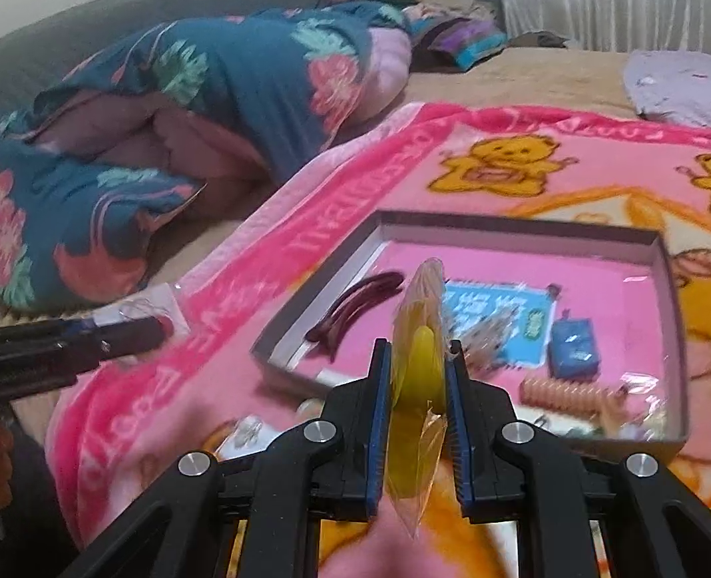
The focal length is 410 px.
Measured from the camera, the spot at (x=489, y=477) is 66 millimeters away.
The camera depth at the spot at (x=381, y=107) is 855 millimeters.
The distance separating the grey box near (x=677, y=321) and the spot at (x=281, y=229) is roughly 468 millimeters.
Measured in 3D, the distance from the spot at (x=403, y=400) to the spot at (x=512, y=10) is 2831 millimeters.
Relative to the camera, the spot at (x=375, y=250) sits at a depth of 447 millimeters.
The camera is separated from the spot at (x=403, y=400) by 110 millimeters.
